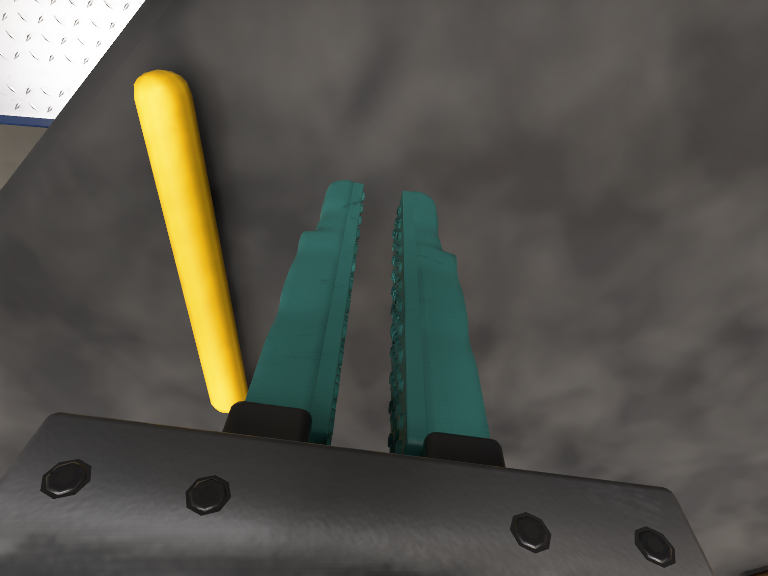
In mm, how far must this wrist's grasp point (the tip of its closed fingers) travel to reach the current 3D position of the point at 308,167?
43

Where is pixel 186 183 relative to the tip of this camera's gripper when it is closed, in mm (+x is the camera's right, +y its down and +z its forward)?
(-69, -12, 14)

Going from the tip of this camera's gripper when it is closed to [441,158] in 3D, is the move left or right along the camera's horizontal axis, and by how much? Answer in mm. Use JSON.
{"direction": "right", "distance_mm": 23}

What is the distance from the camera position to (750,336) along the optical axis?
0.760ft

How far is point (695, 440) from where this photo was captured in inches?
10.75

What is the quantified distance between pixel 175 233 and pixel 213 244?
0.58 inches

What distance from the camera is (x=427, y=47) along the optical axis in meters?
0.167

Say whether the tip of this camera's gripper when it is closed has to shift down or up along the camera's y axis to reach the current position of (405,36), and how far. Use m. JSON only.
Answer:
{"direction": "up", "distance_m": 0.057}

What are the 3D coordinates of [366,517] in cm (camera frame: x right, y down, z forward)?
(-0.2, 2.6, 5.6)

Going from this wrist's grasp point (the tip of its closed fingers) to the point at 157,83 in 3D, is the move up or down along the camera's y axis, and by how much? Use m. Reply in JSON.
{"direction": "up", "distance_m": 0.040}

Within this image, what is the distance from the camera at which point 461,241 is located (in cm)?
20.8

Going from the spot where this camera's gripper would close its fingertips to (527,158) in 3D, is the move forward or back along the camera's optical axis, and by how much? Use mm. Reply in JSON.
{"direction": "forward", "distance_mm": 21}

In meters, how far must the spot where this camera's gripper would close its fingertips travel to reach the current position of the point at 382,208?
0.035

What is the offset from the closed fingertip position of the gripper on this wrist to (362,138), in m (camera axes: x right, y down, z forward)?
(-0.006, -0.029, 0.019)

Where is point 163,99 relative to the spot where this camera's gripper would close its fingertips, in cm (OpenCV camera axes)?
(-7.0, -3.5, -0.3)

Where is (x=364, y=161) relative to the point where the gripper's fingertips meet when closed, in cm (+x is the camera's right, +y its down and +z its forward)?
(-0.6, -2.2, 2.4)

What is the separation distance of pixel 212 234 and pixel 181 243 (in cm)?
1.2

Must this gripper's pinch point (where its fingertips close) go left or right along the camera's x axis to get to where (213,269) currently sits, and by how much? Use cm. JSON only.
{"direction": "left", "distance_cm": 6.8}

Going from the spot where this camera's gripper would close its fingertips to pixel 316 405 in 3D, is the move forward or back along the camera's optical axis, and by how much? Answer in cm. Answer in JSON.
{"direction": "back", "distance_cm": 8.4}

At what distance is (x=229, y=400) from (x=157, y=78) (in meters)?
0.145
